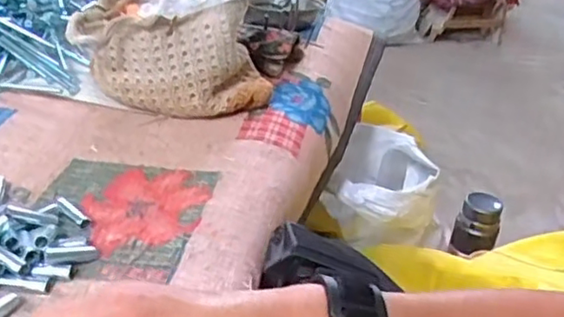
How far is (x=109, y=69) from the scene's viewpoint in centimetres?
68.9

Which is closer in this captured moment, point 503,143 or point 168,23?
point 168,23

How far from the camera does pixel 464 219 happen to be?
1.15 meters

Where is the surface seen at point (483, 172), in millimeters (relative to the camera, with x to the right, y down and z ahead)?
(535, 37, 1657)

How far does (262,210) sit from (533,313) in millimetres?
264

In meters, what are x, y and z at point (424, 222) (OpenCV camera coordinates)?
(0.216, 0.098, 0.948)

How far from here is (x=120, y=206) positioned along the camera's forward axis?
1.833 feet

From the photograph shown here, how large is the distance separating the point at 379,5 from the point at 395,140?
1420 mm

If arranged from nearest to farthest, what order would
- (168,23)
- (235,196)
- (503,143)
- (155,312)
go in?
(155,312), (235,196), (168,23), (503,143)

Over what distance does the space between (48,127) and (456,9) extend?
218.2 cm

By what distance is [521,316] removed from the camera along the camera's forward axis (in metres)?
0.36

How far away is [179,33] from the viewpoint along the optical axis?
0.66 metres

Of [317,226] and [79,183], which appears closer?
[79,183]

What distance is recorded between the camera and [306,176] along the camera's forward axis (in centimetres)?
67.9

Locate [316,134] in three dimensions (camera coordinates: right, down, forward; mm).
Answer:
(41, -29, 738)

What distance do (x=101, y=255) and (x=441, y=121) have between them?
148.9 centimetres

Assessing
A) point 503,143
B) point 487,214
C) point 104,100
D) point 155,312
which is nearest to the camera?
point 155,312

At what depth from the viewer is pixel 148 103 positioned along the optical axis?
27.39 inches

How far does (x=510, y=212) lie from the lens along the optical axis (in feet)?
5.13

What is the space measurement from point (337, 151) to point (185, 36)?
0.26m

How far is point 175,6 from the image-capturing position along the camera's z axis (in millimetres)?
672

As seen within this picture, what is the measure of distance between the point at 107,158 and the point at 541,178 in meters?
1.38

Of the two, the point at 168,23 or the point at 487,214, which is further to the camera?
the point at 487,214
